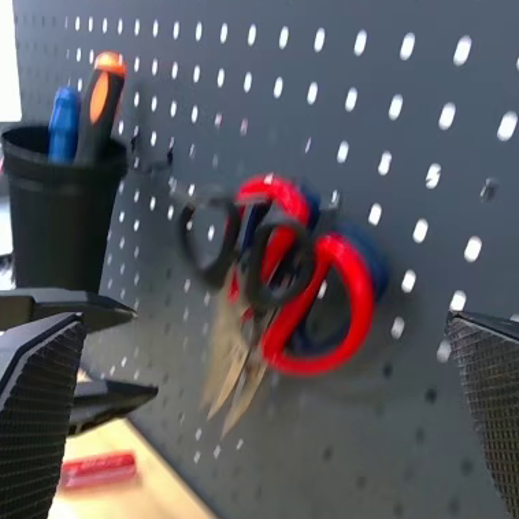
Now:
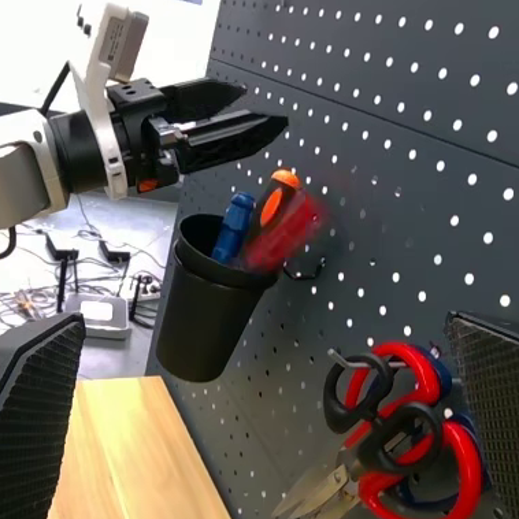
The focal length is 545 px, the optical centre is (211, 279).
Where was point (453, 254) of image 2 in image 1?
[294, 72]
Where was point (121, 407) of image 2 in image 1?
hidden
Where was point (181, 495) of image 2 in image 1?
[100, 449]
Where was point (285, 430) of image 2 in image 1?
[184, 341]
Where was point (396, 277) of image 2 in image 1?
[244, 125]
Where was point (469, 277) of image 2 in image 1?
[311, 92]
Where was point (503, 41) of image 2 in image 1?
out of view
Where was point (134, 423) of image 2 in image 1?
hidden
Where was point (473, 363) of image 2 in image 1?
on the gripper
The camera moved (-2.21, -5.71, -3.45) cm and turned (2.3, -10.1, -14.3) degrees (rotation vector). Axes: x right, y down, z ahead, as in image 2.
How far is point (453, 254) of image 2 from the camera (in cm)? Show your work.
In image 1: (294, 72)
Lens distortion: small
Corrected for the turn = (294, 72) rotated by (-2.3, 10.1, 14.3) degrees = (442, 126)
Shift in y = 126 - 254 = -128 px
Pixels from centre = 126 - 279 = -153 px
Depth = (focal length · move down - pixels from centre · move ahead) / shift = (545 · (-5.71) - (-153) · (-3.45)) / (-128) = (-3111.95 - 527.85) / (-128) = -3639.8 / (-128) = 28.4 cm
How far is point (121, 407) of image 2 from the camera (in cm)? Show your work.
In image 1: hidden, so can't triangulate
Estimated depth ≈ 62.7 cm
